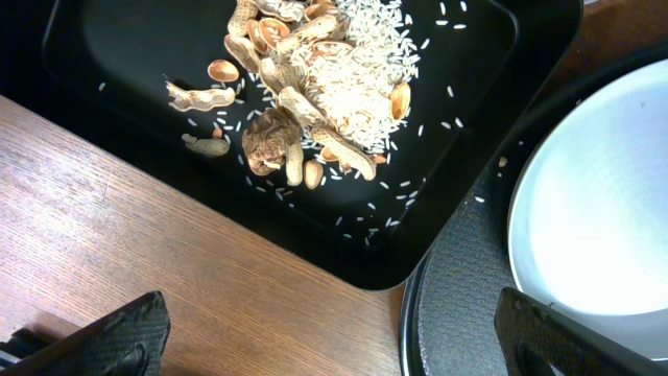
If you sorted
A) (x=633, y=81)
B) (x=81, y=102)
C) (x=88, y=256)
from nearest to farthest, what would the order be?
1. (x=633, y=81)
2. (x=81, y=102)
3. (x=88, y=256)

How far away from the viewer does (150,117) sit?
0.213 metres

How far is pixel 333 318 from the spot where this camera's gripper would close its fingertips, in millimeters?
162

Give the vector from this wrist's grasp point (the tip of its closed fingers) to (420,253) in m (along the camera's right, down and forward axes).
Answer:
(0.049, 0.003, 0.096)

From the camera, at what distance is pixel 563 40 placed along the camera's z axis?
0.532 ft

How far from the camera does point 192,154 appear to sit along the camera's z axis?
21.6 centimetres

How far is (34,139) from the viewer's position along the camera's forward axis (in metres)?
0.224

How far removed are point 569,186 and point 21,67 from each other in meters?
0.338

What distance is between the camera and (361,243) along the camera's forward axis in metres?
0.227

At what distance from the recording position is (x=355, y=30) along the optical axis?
0.194 meters

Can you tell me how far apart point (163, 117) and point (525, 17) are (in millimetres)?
221

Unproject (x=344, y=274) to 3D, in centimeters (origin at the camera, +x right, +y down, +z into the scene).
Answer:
(0.6, 4.9, 19.6)

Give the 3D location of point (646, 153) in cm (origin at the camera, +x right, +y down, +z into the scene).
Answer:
(18.9, -2.2, 20.3)

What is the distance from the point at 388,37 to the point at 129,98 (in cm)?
16.4

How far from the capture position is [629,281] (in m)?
0.225

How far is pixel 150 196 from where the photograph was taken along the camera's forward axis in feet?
0.756

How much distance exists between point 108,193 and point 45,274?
8.4cm

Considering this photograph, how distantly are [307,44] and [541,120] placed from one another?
0.483ft

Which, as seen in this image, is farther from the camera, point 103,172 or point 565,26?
point 103,172

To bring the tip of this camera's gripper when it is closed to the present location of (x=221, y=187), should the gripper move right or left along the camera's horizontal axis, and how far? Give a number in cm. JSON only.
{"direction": "left", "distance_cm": 7.0}

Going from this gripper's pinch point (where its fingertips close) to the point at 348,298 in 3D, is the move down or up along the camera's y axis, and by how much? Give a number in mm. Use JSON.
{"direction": "down", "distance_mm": 44}

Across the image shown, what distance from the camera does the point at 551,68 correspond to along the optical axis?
16.1cm

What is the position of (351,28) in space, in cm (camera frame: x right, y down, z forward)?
(0.9, -9.2, 19.4)

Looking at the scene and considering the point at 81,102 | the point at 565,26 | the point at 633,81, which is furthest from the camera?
the point at 81,102

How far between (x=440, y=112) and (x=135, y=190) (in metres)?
0.208

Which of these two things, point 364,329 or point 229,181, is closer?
point 229,181

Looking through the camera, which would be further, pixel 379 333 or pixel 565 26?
pixel 379 333
